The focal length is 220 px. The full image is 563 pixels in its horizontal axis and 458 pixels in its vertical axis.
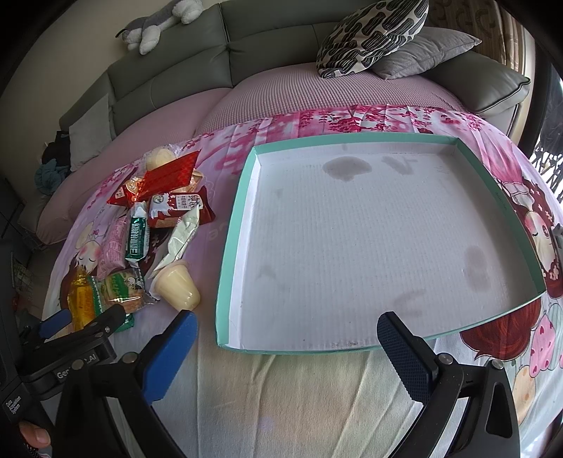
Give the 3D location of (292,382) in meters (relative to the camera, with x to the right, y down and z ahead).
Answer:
(0.005, 0.097, 0.136)

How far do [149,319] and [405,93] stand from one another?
63.4 cm

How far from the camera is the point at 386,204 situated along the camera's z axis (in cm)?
20.0

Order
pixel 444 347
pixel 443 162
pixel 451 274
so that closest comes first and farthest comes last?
pixel 444 347
pixel 451 274
pixel 443 162

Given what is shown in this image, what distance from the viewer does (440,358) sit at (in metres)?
0.06

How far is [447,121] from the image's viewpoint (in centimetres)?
27.5

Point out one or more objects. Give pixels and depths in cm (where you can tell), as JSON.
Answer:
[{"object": "blanket", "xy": [316, 387], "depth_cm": 13.1}, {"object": "black-and-white patterned cushion", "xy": [372, 33]}, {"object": "plush toy", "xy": [154, 25]}, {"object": "tray", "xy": [233, 225], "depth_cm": 19.1}]

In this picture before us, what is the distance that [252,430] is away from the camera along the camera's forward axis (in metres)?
0.12

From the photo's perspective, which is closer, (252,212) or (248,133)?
(252,212)

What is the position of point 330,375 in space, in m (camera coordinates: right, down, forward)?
(0.032, 0.090, 0.134)

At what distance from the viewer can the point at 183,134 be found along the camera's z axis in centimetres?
50.6

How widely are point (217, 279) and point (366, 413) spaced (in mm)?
173

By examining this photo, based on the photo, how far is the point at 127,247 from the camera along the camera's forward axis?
210 mm

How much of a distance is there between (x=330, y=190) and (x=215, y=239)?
0.444 feet

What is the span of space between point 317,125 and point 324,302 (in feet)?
0.96

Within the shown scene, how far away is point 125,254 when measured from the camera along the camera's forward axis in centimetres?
23.5

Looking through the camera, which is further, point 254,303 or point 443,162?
point 443,162

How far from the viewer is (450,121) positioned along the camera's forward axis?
0.891ft
